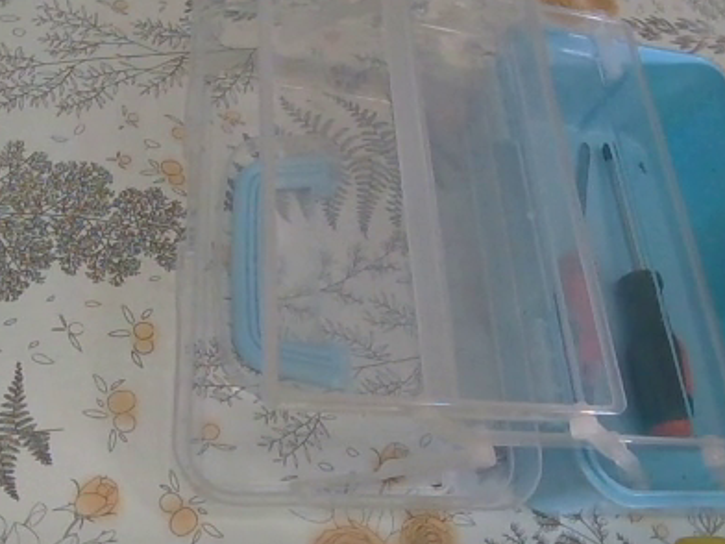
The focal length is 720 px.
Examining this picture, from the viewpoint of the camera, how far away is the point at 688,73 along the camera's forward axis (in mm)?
454

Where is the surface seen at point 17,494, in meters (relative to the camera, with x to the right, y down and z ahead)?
(-0.146, 0.094, 0.286)

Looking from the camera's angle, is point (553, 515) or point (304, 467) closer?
point (304, 467)

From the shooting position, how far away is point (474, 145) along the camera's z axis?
0.345 metres

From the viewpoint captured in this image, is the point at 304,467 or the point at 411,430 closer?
the point at 304,467

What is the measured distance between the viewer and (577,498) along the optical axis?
1.023 feet

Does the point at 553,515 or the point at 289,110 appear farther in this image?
the point at 289,110

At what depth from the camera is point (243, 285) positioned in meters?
0.367

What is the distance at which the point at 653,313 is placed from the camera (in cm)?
42.7

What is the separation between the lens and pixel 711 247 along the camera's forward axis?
436 millimetres

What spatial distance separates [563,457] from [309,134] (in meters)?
0.229

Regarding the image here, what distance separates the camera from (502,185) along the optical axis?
33.8cm

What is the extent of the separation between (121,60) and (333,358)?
21.0 centimetres

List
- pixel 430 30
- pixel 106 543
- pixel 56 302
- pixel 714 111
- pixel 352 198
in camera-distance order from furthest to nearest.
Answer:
1. pixel 714 111
2. pixel 352 198
3. pixel 430 30
4. pixel 56 302
5. pixel 106 543

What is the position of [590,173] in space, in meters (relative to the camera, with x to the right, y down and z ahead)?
(0.146, -0.063, 0.487)

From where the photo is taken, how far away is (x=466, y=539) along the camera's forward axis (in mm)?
345

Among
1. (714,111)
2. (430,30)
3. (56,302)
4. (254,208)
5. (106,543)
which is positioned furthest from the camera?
(714,111)

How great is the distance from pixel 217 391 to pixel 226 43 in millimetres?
221

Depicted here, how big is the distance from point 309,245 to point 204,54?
0.138m

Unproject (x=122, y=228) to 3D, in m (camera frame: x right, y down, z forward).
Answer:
(-0.123, -0.022, 0.360)

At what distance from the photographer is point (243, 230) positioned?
1.255ft

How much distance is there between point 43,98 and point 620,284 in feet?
1.129

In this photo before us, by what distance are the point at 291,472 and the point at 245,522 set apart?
3.2cm
